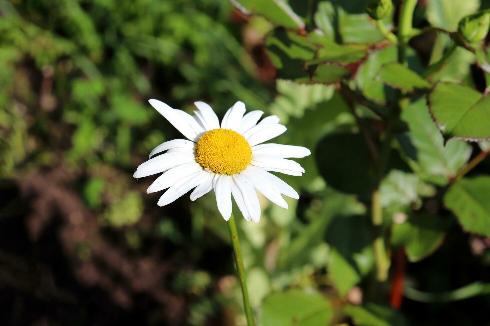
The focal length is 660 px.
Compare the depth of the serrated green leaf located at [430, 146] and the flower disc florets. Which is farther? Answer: the serrated green leaf
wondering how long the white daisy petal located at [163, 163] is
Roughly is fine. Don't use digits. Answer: eighteen millimetres
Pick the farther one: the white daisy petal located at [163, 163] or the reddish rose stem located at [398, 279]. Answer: the reddish rose stem
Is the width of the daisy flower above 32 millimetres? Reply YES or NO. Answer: YES
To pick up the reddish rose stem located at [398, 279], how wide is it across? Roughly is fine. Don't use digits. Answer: five millimetres
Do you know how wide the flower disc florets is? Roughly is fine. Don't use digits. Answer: seventeen millimetres
